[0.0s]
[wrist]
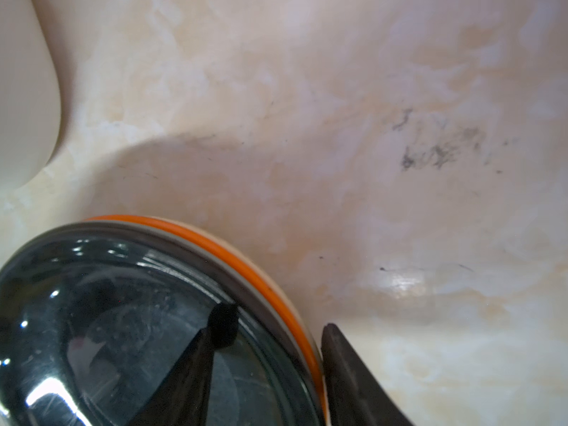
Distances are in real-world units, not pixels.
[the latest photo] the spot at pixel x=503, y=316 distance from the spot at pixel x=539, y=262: 0.02 meters
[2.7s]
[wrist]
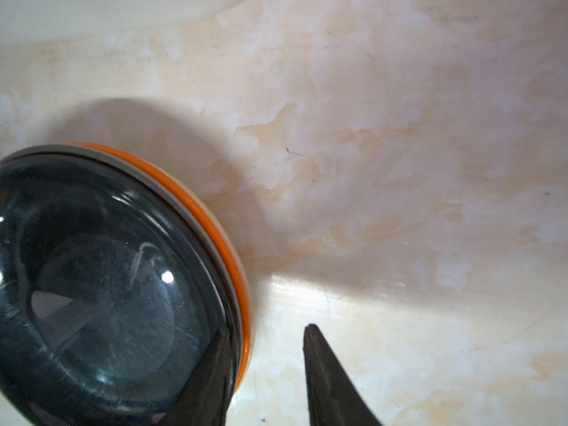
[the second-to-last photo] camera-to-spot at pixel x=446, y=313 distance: 0.10 meters
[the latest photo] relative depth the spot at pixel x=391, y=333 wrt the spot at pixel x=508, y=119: 0.03 meters
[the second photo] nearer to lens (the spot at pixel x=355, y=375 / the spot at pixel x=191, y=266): the spot at pixel x=191, y=266
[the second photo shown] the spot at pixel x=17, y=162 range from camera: 0.09 meters
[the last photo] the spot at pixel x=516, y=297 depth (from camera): 0.11 meters
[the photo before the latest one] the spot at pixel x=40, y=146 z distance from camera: 0.10 meters
